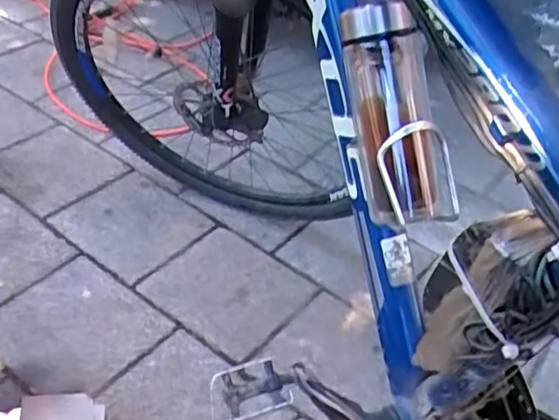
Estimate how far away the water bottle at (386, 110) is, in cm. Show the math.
Endpoints: (379, 3), (402, 224)
Physical span ≈ 21.2 cm
Span in the image = √((402 - 379)² + (224 - 3)²) = 222 px
Focal length ≈ 640 px
Depth = focal length · physical span / span in the image = 640 · 21.2 / 222 = 61.1 cm
